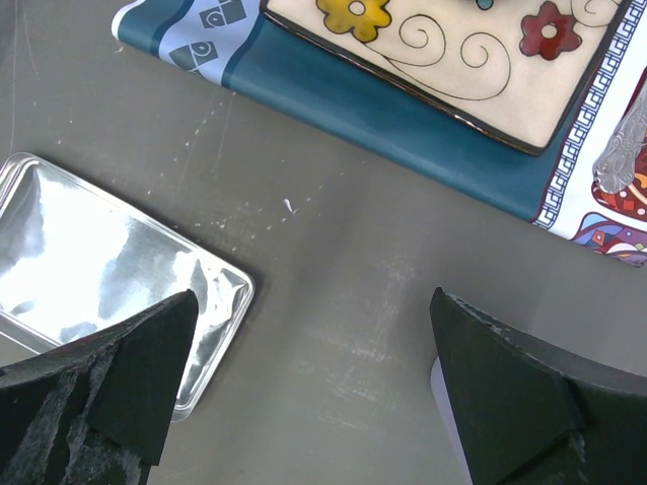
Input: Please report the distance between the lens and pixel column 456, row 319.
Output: Roughly 12.3 cm.
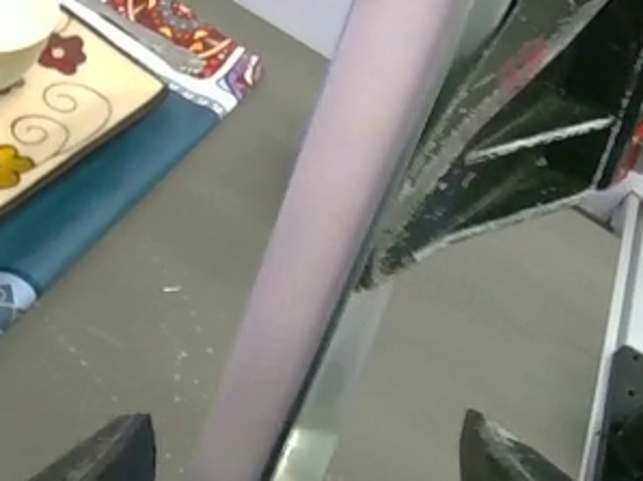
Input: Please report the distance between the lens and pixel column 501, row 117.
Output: Roughly 20.7 cm.
